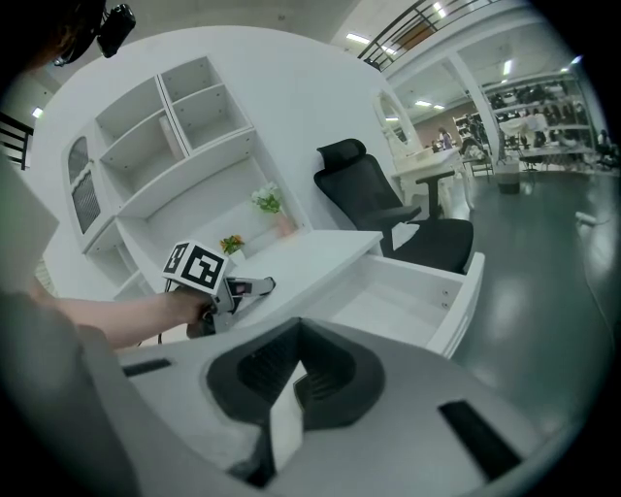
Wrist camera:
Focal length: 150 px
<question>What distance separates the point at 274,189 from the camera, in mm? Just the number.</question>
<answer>624</answer>
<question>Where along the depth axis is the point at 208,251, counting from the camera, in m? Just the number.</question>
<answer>0.199</answer>
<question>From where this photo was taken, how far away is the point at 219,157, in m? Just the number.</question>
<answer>0.554</answer>
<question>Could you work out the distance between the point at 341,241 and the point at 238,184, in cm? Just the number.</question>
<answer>65.0</answer>
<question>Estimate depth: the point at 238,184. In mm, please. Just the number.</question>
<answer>719</answer>
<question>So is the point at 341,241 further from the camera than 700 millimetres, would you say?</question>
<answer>No</answer>
